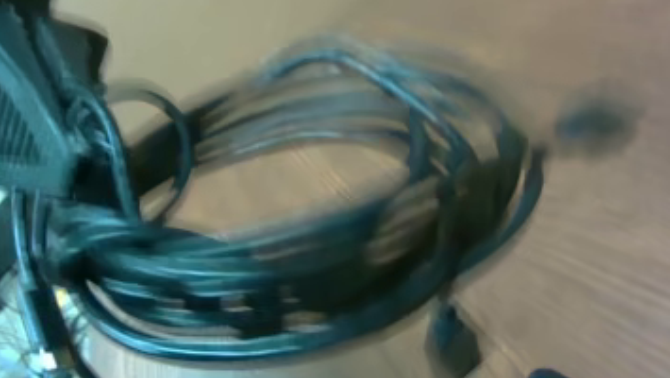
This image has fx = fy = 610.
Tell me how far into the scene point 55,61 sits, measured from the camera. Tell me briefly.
About 186 mm from the camera.
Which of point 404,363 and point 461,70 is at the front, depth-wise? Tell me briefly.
Going with point 404,363.
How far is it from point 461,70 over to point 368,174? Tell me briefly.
Around 163 mm.
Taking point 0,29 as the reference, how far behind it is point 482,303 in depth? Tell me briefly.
Something like 318 mm.
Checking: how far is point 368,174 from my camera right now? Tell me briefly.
Approximately 696 mm.
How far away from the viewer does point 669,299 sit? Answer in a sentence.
I'd say 422 mm.
